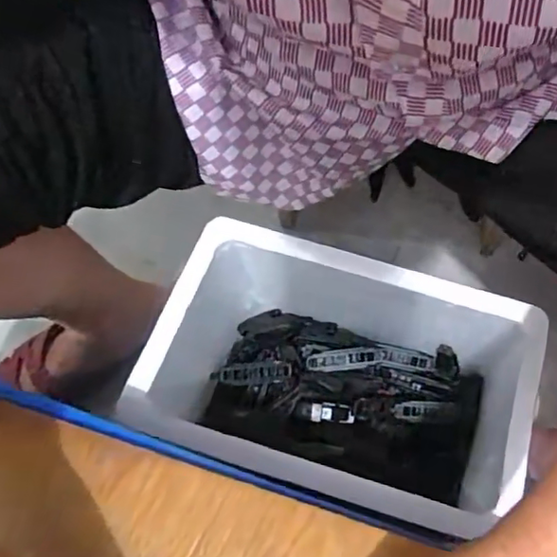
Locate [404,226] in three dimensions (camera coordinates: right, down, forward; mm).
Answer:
(166, -69, 726)

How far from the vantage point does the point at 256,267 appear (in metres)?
0.555

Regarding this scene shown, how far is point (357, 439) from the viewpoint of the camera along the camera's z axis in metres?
0.563

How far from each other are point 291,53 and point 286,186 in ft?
0.479

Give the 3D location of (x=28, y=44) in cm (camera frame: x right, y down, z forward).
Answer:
(-15.2, -15.0, 38.7)

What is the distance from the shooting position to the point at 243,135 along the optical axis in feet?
1.382

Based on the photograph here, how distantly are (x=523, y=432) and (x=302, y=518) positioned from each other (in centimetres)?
19.5

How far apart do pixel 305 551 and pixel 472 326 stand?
0.266 metres

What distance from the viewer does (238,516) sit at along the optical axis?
0.324 m

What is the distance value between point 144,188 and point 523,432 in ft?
1.096

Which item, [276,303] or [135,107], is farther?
[276,303]

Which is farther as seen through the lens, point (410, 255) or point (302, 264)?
point (410, 255)

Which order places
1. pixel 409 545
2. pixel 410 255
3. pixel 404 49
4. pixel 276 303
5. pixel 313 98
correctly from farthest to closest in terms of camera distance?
1. pixel 410 255
2. pixel 276 303
3. pixel 313 98
4. pixel 409 545
5. pixel 404 49

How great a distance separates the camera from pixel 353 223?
29.05 inches

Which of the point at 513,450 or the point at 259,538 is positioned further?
the point at 513,450

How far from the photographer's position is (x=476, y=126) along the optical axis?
333 mm

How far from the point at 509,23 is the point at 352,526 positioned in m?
0.255

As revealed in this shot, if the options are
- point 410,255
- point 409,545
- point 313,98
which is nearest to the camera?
point 409,545

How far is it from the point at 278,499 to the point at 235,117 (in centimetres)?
24.7

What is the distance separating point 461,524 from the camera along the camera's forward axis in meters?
0.404

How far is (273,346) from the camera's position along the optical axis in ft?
2.004

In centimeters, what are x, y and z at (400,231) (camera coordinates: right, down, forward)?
(16.1, -6.3, 72.7)

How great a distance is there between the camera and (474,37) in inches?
8.04
